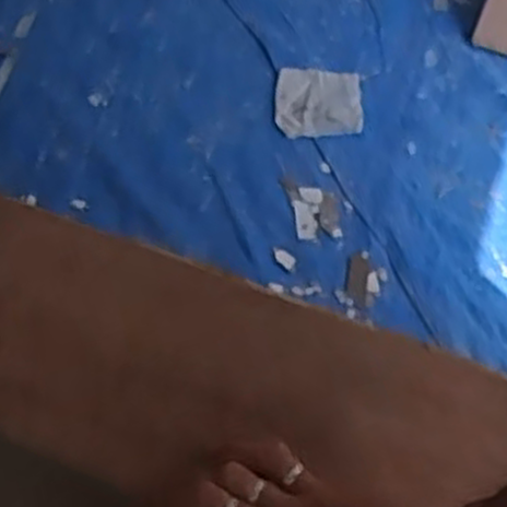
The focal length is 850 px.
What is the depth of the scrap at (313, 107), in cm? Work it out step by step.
Opposite edges: (273, 104), (362, 104)
True size: about 14.7 cm
Size in pixels = 362 - 273 = 89 px
Depth = focal length * true size / size in pixels = 850 * 14.7 / 89 = 140.4 cm
